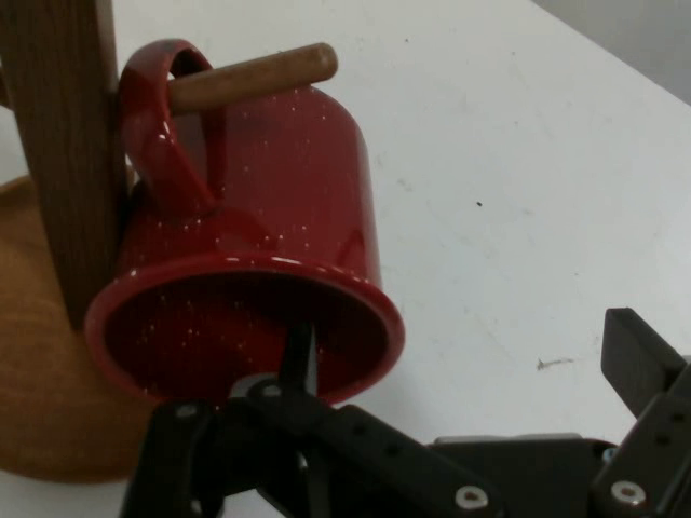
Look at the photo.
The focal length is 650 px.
| distance from camera to the red speckled enamel mug @ (269, 226) | 18.5 cm. |
| lens-to-point at (405, 17) distance | 44.8 cm. |
| the point at (667, 40) / the red speckled enamel mug @ (269, 226) distance | 77.1 cm. |
| estimated depth of the point at (667, 40) | 79.0 cm. |
| measured depth of the point at (436, 75) | 42.6 cm. |
